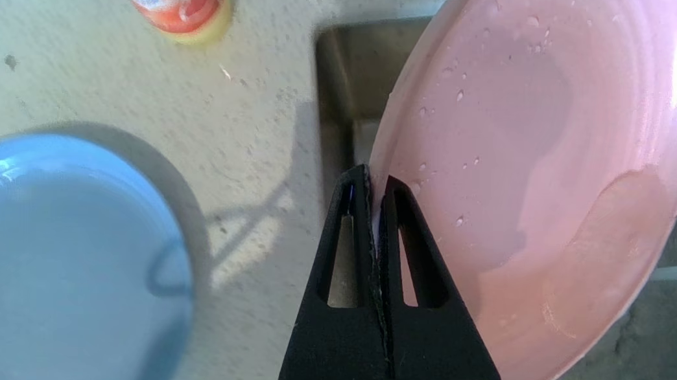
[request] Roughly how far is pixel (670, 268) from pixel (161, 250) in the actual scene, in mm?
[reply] Around 522 mm.
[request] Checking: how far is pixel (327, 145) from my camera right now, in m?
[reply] Depth: 0.28 m.
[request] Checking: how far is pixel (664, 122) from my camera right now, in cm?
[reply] It's roughly 19 cm from the lens.
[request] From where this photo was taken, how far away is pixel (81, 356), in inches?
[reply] I'd say 10 in.
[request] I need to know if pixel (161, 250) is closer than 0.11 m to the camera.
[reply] No.
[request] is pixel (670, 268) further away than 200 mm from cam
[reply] Yes.
